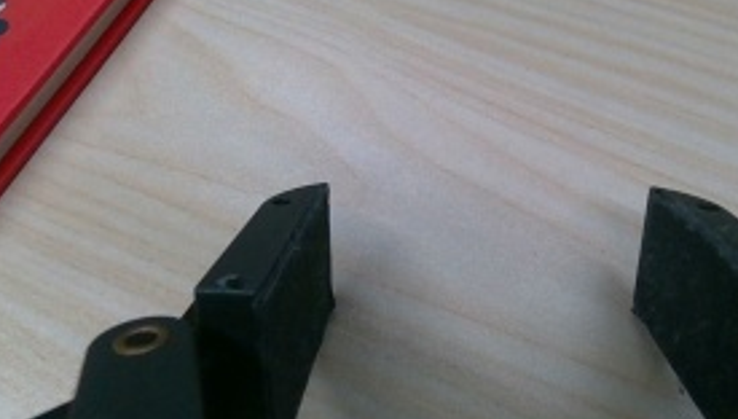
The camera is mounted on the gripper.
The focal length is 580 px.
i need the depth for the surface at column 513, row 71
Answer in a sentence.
The camera's distance to the surface at column 513, row 71 comes out to 0.130m.
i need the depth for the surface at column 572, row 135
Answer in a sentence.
The camera's distance to the surface at column 572, row 135 comes out to 0.120m.
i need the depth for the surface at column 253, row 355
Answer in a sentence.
The camera's distance to the surface at column 253, row 355 comes out to 0.065m.
